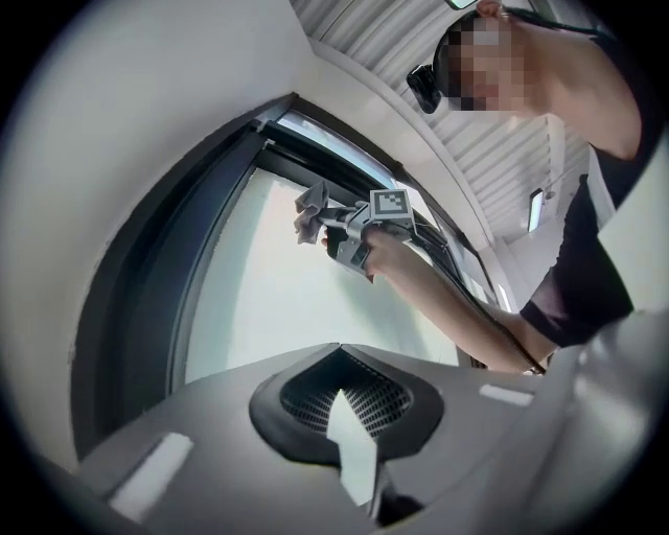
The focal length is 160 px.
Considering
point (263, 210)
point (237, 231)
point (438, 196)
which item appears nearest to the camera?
point (237, 231)

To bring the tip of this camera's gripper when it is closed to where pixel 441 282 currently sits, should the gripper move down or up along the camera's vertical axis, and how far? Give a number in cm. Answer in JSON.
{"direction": "up", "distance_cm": 3.0}

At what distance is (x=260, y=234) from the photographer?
0.27 m

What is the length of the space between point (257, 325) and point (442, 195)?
1.99m

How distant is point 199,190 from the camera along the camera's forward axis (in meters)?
0.15

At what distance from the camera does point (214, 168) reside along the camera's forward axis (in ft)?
0.58

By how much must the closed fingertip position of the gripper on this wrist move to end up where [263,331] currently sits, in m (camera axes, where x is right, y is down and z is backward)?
(-0.111, 0.040, -0.096)

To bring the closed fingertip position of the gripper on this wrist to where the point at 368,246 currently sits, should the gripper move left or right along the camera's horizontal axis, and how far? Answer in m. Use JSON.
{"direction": "right", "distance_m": 0.044}

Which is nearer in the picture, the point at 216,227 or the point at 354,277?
the point at 216,227

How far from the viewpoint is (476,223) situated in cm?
183.4

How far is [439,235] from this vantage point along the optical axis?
0.64m

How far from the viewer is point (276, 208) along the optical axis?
0.32 metres

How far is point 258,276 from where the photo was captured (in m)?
0.24

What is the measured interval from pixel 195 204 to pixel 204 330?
15.8 cm

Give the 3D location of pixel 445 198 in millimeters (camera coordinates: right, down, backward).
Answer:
(1234, -777, -1485)

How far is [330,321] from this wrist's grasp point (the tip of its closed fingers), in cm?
17.3

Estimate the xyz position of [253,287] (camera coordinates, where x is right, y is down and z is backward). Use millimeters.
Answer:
(-127, 32, -226)

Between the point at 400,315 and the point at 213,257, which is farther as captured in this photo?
the point at 400,315

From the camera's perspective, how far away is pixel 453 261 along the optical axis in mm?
650

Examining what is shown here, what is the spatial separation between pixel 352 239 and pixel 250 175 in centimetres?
27.1

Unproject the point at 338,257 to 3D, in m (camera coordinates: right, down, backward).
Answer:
(0.004, -0.015, -0.256)

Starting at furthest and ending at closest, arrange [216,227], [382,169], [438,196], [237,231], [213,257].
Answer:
[438,196] → [382,169] → [237,231] → [213,257] → [216,227]

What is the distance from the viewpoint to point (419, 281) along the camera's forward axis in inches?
8.46

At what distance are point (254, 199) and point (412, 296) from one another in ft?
1.16

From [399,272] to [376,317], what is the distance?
0.525ft

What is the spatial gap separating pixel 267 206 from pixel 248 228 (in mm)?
75

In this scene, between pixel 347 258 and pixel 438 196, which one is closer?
pixel 347 258
